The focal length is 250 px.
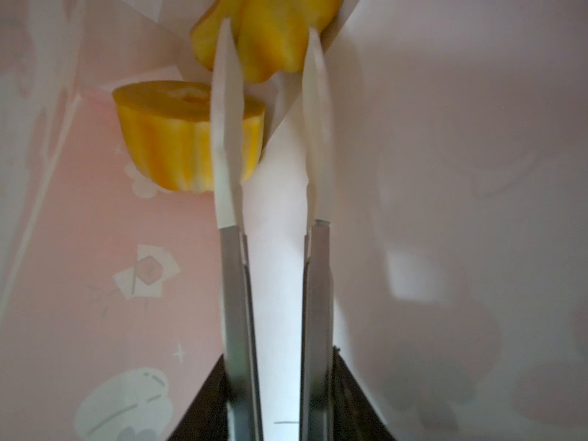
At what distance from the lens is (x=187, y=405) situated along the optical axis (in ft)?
0.590

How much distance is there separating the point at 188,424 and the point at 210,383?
0.043 feet

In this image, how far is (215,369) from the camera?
3.13 inches

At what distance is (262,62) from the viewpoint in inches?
4.63

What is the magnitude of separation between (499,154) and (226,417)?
0.424 feet

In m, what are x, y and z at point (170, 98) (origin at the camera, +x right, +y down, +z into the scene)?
(-0.071, -0.065, 0.138)

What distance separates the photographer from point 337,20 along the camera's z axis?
0.444 feet

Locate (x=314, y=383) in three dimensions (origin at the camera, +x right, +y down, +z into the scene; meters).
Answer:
(0.006, 0.047, 0.076)

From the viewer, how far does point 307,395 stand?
76 millimetres

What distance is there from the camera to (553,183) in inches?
3.52

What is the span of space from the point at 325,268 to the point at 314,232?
0.46 inches

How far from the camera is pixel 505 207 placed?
9.8cm

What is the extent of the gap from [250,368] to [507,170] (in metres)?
0.113

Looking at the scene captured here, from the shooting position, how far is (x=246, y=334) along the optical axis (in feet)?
0.248

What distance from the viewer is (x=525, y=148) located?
0.305ft

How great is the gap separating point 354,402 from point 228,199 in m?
0.067

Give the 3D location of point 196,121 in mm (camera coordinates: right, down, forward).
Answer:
(-50, -47, 123)
